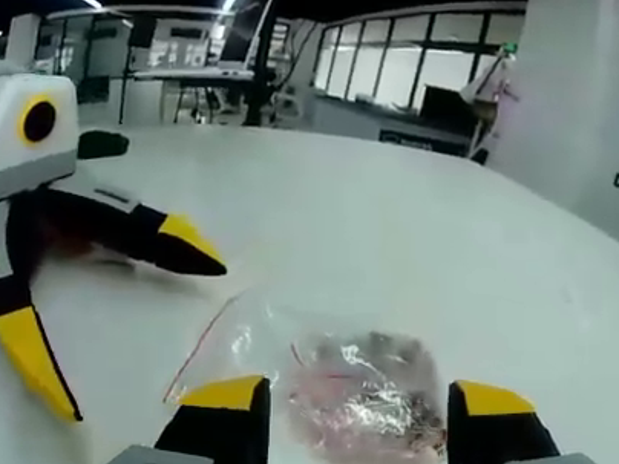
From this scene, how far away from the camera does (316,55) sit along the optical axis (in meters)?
5.161

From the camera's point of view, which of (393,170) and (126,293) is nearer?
(126,293)

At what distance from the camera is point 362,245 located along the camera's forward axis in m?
0.310

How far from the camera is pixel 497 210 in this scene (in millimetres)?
533

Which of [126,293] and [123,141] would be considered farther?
[123,141]

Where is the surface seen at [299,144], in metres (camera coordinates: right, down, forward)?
(-0.024, -0.190, 0.689)

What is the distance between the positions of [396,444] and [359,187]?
0.398 metres

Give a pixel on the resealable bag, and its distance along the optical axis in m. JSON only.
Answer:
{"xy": [345, 392], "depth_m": 0.138}

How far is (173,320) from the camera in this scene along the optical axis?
17.7 cm

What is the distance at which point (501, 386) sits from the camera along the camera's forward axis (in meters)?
0.161

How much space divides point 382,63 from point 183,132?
181.09 inches

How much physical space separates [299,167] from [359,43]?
17.185ft

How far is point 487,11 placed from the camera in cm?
270.7

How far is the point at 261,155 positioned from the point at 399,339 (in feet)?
1.498

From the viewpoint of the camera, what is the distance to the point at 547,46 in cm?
178.0

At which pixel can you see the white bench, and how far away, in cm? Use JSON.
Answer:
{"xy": [483, 251], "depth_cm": 35.0}

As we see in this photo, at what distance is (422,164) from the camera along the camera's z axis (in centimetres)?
75.0

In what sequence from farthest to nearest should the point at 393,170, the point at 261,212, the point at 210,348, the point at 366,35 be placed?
the point at 366,35, the point at 393,170, the point at 261,212, the point at 210,348

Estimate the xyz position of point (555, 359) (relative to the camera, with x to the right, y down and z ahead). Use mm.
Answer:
(188, 101, 184)
